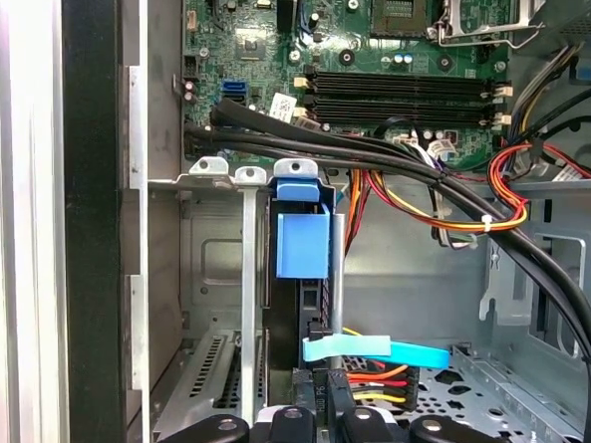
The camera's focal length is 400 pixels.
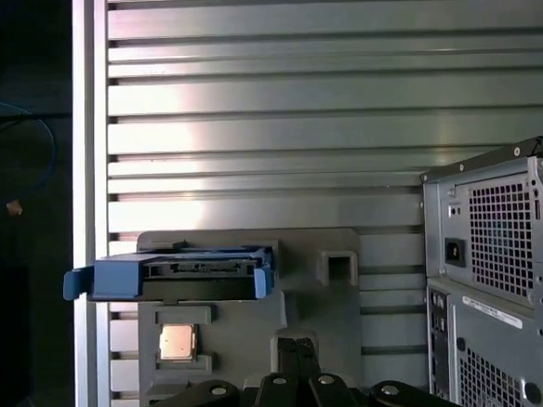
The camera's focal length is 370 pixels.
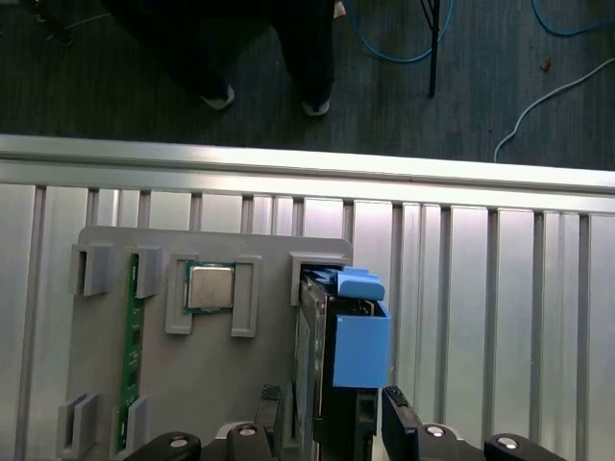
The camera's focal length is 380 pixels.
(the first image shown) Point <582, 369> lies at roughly 0.220 meters from the camera.
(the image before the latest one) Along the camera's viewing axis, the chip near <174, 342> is 0.346 meters out.
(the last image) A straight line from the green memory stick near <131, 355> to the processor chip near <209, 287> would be 0.069 meters long.
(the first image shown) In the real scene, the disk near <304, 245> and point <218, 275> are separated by 0.169 meters, point to point.
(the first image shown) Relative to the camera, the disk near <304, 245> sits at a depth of 0.159 meters.
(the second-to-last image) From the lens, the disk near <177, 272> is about 0.212 meters away.
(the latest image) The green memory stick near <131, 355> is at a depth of 0.259 meters.
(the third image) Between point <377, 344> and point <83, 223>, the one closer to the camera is point <377, 344>.
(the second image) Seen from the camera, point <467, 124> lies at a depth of 0.366 meters.
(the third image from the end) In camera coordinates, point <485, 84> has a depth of 0.292 meters.
